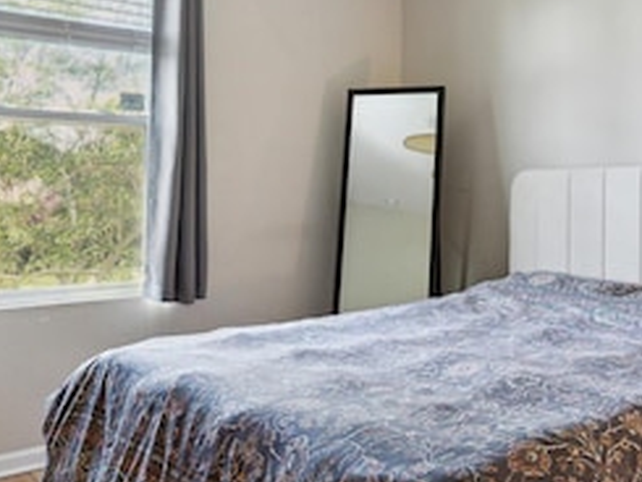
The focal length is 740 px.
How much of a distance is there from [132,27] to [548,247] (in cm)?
225

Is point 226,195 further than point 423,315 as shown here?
Yes

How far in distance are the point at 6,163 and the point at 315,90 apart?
5.35ft

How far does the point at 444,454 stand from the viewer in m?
1.40

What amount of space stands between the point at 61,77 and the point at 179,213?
0.80 m

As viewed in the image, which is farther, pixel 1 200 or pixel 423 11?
pixel 423 11

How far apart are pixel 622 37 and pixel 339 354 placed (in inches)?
83.1

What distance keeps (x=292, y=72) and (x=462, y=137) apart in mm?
1021

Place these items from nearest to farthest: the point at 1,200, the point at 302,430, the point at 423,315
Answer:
the point at 302,430 < the point at 423,315 < the point at 1,200

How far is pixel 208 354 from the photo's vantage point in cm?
225

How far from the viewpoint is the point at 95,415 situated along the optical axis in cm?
225

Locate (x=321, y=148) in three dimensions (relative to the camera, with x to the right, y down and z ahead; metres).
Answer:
(0.02, -0.54, 4.22)

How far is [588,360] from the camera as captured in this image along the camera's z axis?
2.10 meters

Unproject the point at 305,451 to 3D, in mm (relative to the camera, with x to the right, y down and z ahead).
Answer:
(-22, 419, 1538)

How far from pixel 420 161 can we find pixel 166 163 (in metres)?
1.30

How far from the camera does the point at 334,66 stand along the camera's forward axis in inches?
167

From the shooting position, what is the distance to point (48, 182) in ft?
11.4

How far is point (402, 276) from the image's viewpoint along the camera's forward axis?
12.9ft

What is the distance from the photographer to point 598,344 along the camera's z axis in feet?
7.57

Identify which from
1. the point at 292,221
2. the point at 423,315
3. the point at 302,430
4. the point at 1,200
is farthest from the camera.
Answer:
the point at 292,221

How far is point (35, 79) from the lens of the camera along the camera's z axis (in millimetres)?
3406

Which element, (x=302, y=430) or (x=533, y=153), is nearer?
(x=302, y=430)

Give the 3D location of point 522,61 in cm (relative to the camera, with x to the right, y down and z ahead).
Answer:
(107, -95, 374)
